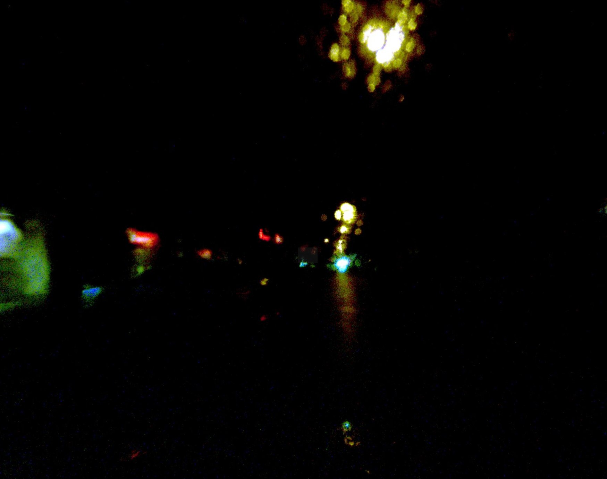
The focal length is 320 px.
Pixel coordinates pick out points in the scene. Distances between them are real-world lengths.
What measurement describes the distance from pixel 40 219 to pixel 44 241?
74 centimetres

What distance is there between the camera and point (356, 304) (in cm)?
1160

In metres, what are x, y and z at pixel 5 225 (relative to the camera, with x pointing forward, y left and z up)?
(11.30, 9.24, 0.37)

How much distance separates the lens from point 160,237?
65.9 feet

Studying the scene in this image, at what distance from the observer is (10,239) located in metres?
11.5

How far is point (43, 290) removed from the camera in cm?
1170

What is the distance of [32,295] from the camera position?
38.4ft

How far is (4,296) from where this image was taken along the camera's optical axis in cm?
1110

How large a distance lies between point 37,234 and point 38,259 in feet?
2.83

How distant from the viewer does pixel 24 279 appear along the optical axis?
11.7 meters

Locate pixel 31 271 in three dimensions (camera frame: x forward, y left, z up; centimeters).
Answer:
(1175, 892, -114)

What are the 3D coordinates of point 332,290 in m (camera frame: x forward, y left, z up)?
(17.11, -1.82, -2.87)

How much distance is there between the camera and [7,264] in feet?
37.2

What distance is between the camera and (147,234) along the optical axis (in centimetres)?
1894
